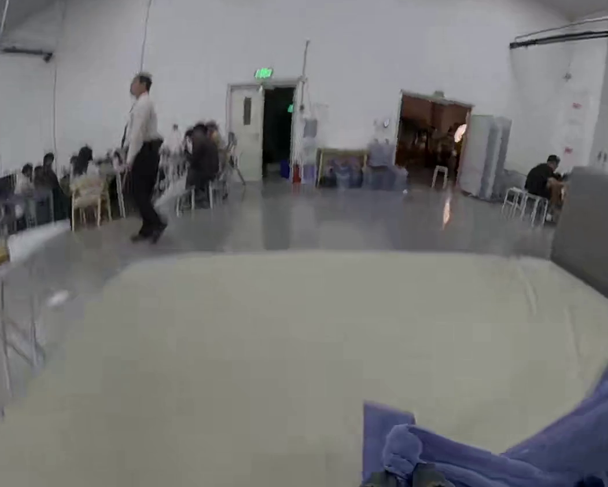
Comparing the point at (503, 314) and the point at (184, 85), the more distant object is the point at (184, 85).
The point at (330, 377) sits 0.77m from the camera.
Measured from the camera, the point at (196, 87) sits behind the point at (586, 237) by 4.94m.
The camera sees the point at (558, 142) at a depth of 5.72m.
The point at (342, 87) sits 6.07m from the camera.
The point at (330, 377) and the point at (184, 85) are 6.78m apart.
